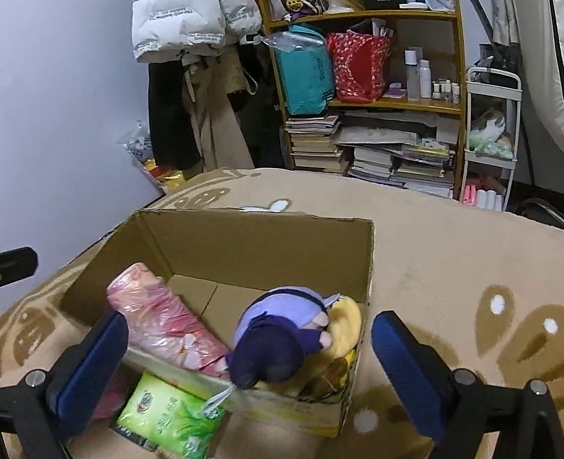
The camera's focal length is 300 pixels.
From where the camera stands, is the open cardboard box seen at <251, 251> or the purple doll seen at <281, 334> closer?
The purple doll.

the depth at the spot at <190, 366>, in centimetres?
~22.4 centimetres.

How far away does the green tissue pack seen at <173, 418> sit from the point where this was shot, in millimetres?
~191 millimetres.

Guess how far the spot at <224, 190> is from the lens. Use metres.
~0.579 metres.

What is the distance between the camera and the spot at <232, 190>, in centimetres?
~56.4 centimetres.

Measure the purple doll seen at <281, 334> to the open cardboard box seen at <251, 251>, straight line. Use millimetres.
~147 millimetres.

